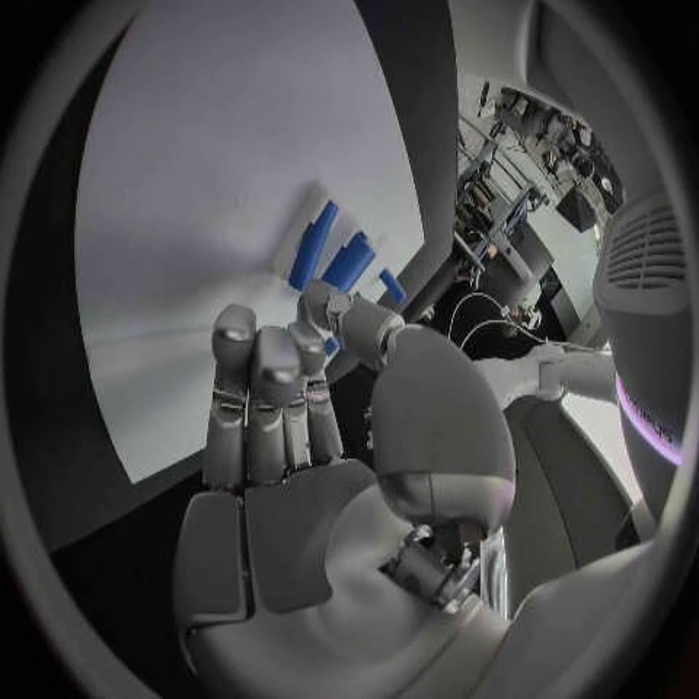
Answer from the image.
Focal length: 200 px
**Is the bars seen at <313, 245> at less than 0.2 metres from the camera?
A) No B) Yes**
B)

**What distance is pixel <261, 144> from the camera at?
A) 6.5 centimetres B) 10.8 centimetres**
A)

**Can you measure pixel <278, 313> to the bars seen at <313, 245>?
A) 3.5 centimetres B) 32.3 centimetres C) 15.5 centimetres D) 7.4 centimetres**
D)

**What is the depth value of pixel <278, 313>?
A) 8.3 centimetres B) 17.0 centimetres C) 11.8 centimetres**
B)

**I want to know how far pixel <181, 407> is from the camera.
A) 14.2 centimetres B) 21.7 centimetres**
A)

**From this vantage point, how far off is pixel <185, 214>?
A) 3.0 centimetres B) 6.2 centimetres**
B)

